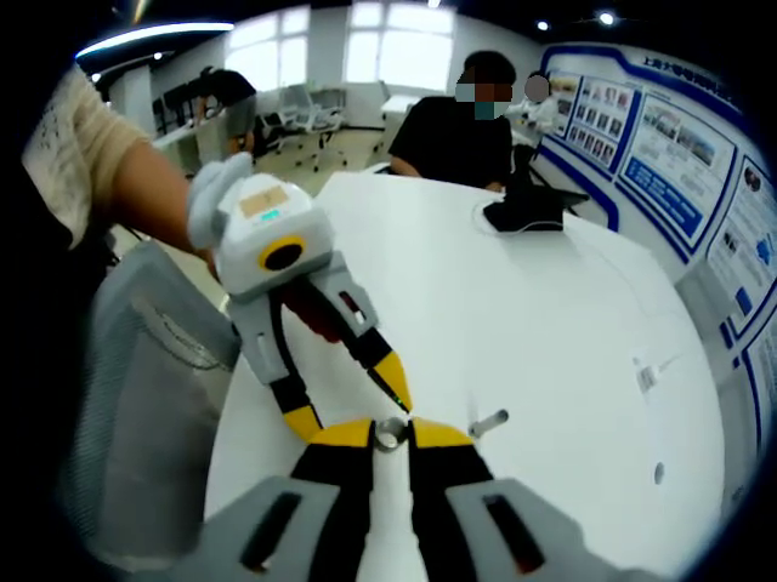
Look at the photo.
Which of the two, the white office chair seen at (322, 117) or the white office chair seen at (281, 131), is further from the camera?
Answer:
the white office chair seen at (281, 131)
